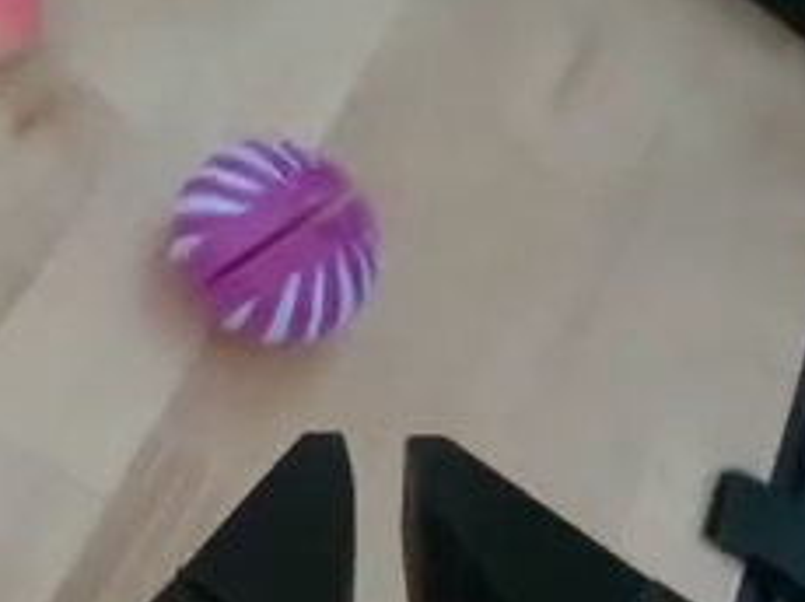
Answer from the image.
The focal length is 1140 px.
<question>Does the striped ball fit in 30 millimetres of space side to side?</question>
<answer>No.</answer>
